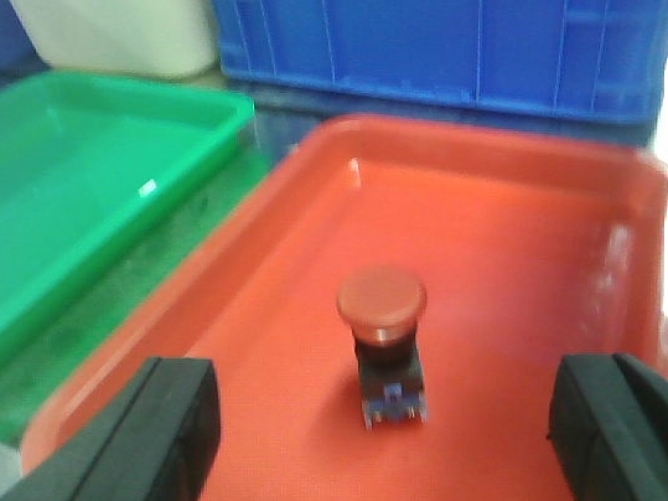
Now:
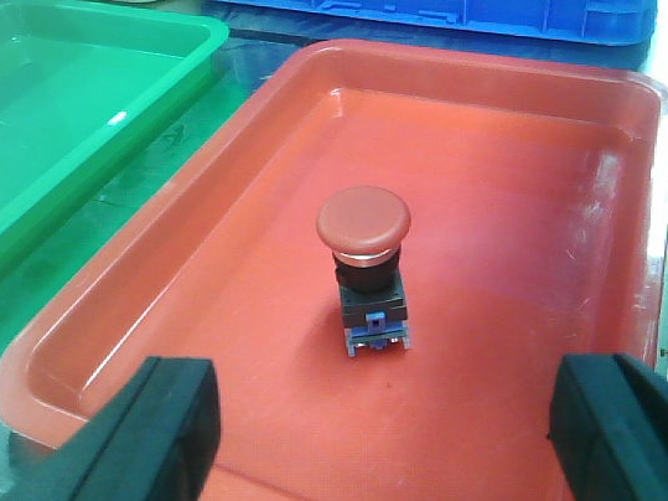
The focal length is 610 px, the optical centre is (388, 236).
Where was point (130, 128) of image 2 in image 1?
[159, 198]
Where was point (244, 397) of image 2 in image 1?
[262, 468]
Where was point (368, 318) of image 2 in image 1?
[386, 391]
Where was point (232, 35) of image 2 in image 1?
[256, 108]
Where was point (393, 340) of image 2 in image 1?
[410, 413]
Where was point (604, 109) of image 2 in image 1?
[613, 184]
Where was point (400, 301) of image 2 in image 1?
[417, 376]
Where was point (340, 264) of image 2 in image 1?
[359, 342]
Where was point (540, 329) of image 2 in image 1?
hidden
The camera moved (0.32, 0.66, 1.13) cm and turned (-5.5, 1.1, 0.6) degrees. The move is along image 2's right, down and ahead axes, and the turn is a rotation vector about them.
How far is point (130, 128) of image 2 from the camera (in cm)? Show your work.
In image 1: (159, 198)
Lens distortion: small
With the camera's turn undone = (159, 198) rotated by (5.5, -1.1, -0.6) degrees = (142, 141)
Shift in y = 141 − 128 = 13 px
Pixels from centre = 141 − 236 = -95 px
Depth = (focal length × move down − pixels from centre × move ahead) / shift = (610 × 0.66 − (-95) × 1.13) / 13 = (402.6 − (-107.35)) / 13 = 509.95 / 13 = 39.2 cm
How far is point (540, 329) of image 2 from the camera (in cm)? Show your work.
In image 1: hidden, so can't triangulate
Depth by eye ≈ 29.2 cm
